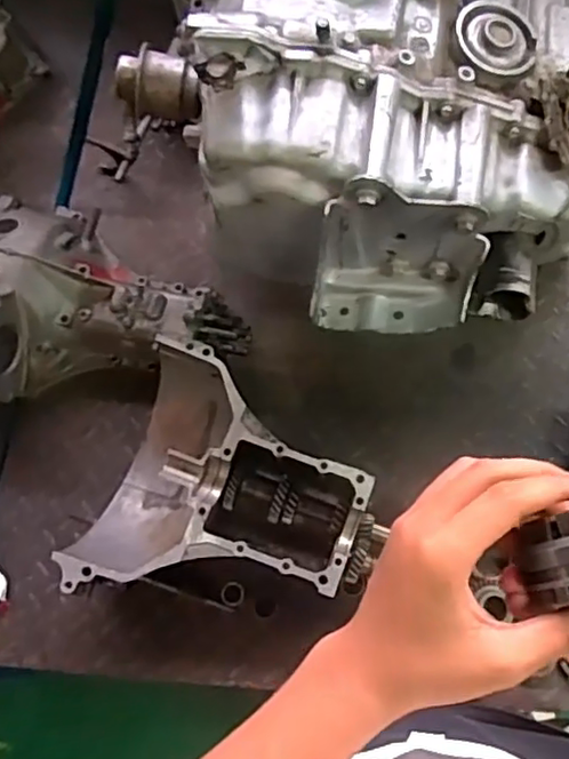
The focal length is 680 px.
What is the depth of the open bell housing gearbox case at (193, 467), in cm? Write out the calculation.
Edges: (52, 554), (352, 554)
Physical size ≈ 34.8 cm
Size in pixels = 352 - 52 = 300 px
Distance from the camera = focal length · physical size / size in pixels = 680 · 34.8 / 300 = 78.9 cm
